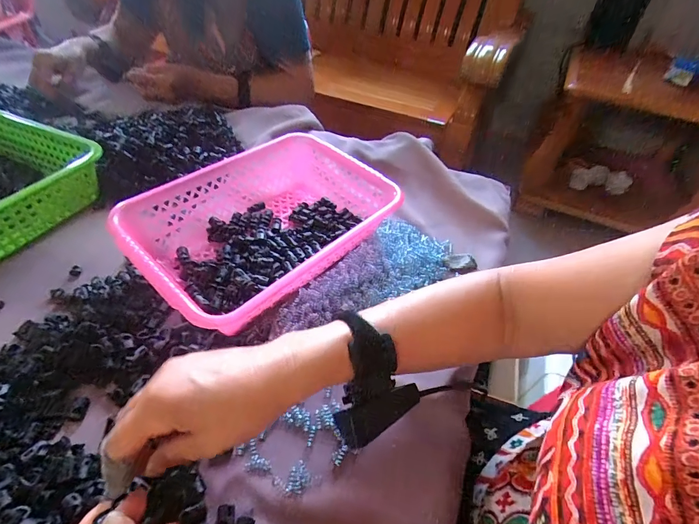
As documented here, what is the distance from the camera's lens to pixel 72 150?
1.740 ft

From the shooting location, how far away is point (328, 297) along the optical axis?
1.379ft

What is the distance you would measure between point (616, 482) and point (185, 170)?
61.7cm

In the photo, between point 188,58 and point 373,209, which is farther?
point 188,58

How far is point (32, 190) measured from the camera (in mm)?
447

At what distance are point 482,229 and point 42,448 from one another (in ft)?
1.83

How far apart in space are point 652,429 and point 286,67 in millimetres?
977

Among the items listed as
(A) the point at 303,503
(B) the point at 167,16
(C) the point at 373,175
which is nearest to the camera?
(A) the point at 303,503

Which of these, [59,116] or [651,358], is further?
[59,116]

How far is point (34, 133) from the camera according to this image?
548 mm

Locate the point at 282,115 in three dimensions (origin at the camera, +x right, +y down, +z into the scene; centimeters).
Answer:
(-14.3, -30.9, 76.0)

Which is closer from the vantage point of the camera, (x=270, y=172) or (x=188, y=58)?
(x=270, y=172)

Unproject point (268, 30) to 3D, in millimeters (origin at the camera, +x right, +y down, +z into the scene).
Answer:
(-182, -517, 803)

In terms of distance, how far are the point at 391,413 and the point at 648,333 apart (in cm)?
18.2

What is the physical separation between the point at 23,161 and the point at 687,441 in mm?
823

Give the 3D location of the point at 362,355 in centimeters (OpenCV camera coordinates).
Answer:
(1.0, 7.4, 28.2)

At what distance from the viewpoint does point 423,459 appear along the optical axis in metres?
0.32

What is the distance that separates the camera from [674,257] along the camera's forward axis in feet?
0.69

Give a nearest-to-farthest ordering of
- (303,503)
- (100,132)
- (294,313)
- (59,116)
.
(303,503)
(294,313)
(100,132)
(59,116)

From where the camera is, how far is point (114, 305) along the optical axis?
0.40 meters

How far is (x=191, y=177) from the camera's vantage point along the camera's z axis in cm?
45.4

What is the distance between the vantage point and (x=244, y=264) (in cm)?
44.3

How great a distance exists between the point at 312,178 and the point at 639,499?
1.674 ft
